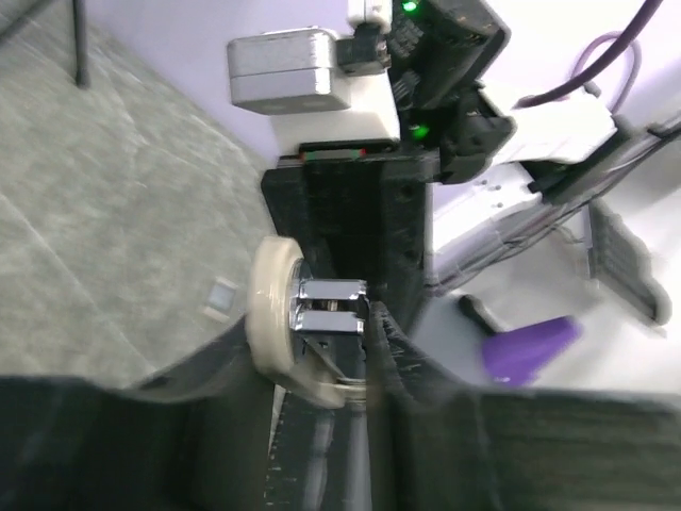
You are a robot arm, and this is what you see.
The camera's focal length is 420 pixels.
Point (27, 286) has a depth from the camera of 37.9 cm.
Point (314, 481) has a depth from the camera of 46.1 cm.
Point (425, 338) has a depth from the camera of 81.1 cm.
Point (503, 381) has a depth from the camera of 90.4 cm.
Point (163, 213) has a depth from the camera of 54.1 cm.
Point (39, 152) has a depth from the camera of 46.6 cm.
